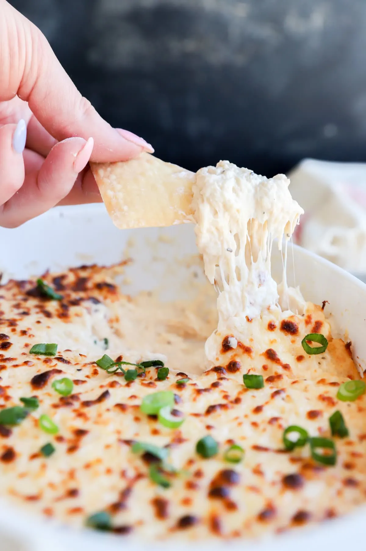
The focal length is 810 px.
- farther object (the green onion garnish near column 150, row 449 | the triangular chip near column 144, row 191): The triangular chip.
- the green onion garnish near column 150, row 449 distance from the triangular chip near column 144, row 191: 0.12 m.
